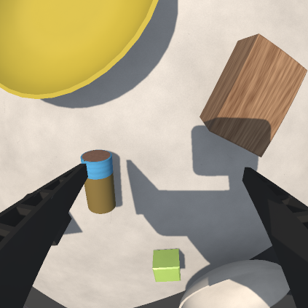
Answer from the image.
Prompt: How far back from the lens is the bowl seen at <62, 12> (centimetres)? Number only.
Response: 12.8

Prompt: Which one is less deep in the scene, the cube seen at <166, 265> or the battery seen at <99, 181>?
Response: battery

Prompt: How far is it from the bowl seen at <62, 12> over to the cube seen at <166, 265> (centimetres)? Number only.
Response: 25.4

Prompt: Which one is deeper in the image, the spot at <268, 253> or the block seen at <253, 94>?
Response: spot at <268, 253>

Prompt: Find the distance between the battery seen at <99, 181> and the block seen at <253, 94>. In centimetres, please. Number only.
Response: 12.7

